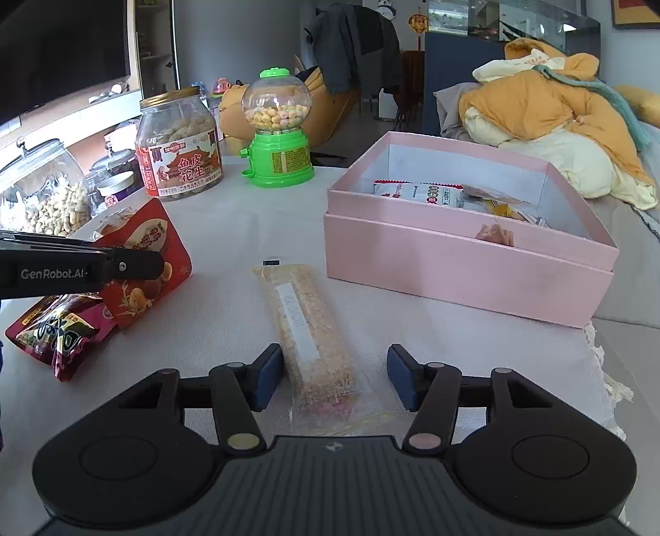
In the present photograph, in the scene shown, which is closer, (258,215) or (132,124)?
(258,215)

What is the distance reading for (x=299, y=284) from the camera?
0.599ft

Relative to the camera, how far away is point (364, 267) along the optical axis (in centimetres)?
20.1

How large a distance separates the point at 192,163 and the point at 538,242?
367 millimetres

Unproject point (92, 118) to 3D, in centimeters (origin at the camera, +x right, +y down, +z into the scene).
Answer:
(-154.9, -104.1, 131.0)

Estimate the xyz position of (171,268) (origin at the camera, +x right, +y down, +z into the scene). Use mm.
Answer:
(-114, -8, 196)

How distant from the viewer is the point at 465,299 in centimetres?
18.6

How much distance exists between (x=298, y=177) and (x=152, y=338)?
0.26 meters

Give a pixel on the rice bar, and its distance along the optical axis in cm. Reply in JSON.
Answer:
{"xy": [309, 334], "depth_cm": 14.0}

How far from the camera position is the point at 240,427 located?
0.06 meters

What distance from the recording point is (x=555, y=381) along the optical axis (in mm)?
138

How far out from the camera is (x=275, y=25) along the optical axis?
3.10m

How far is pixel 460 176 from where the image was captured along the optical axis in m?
0.31

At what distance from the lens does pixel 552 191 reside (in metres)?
0.25

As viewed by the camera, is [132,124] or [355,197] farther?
[132,124]

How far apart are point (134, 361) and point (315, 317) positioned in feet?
0.39

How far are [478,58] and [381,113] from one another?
2.50 m

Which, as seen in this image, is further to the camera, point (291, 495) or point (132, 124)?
point (132, 124)

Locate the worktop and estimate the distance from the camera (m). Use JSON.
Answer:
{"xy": [231, 231], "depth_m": 0.274}
